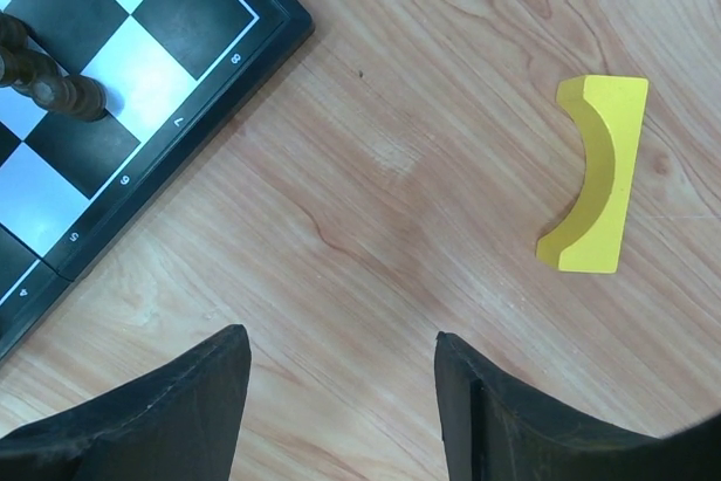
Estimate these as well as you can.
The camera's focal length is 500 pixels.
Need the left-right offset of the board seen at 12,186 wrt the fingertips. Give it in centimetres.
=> 12.9 cm to the left
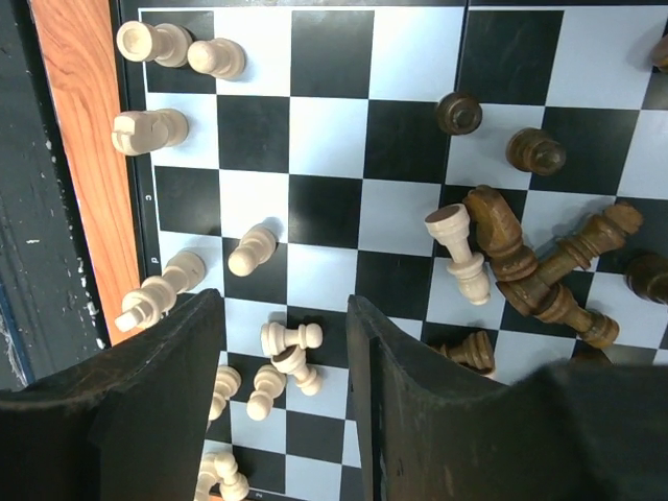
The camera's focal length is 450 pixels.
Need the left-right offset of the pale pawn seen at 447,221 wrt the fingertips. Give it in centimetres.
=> 6.2 cm to the right
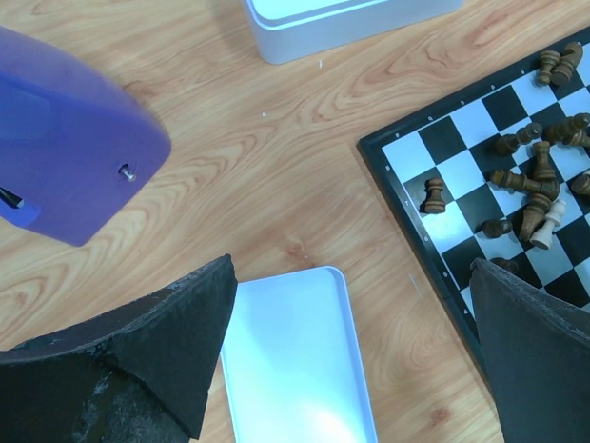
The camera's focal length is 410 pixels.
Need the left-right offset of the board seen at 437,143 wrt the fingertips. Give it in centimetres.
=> 6.6 cm to the right
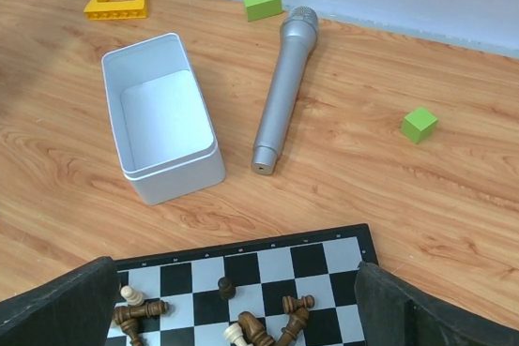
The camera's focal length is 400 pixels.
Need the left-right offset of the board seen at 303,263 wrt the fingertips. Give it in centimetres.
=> 5.4 cm to the right
